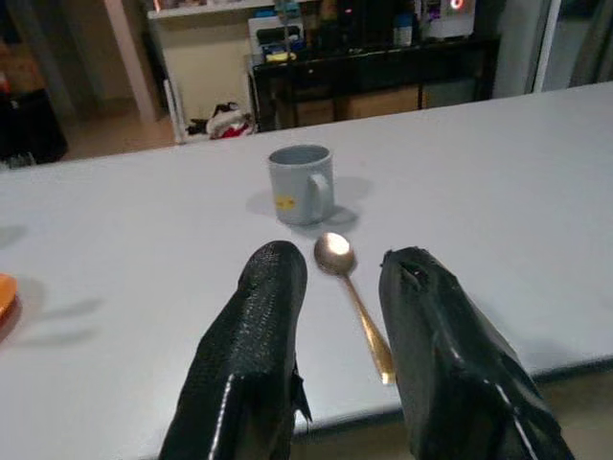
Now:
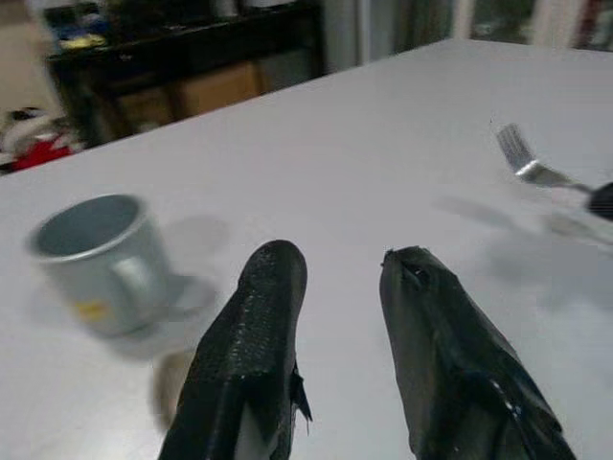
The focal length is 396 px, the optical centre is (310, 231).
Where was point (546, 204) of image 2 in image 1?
out of view
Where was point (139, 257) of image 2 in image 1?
[323, 176]
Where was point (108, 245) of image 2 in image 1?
[310, 163]
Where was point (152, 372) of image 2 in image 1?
[314, 245]
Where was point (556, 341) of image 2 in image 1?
[598, 286]
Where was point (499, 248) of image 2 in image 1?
[581, 231]
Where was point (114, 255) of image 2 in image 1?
[313, 170]
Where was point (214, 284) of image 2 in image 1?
[356, 212]
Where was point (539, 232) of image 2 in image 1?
out of view
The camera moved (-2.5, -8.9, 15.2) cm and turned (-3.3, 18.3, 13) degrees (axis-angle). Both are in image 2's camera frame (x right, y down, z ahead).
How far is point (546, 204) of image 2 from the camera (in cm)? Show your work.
In image 1: out of view, so can't triangulate
Estimated depth ≈ 36.6 cm
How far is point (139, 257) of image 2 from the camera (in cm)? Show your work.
In image 1: (323, 176)
Lens distortion: small
Corrected for the turn = (323, 176) rotated by (3.3, -18.3, -13) degrees = (177, 163)
Shift in y = 163 - 257 = -94 px
Pixels from centre = 163 - 231 = -68 px
Depth = (focal length * move down - pixels from centre * move ahead) / shift = (396 * (-8.9) - (-68) * 15.2) / (-94) = (-3524.4 - (-1033.6)) / (-94) = -2490.8 / (-94) = 26.5 cm
